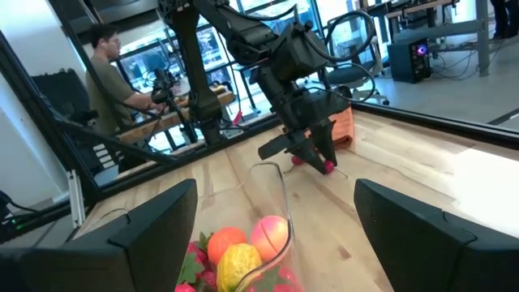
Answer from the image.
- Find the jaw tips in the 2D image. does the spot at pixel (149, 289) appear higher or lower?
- Lower.
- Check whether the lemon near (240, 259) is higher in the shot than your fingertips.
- No.
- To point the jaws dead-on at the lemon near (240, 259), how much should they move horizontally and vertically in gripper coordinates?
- Left by 2.9 cm / down by 15.1 cm.
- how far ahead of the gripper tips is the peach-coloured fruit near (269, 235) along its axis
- ~14.7 cm.
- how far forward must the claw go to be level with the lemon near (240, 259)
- ~11.7 cm.
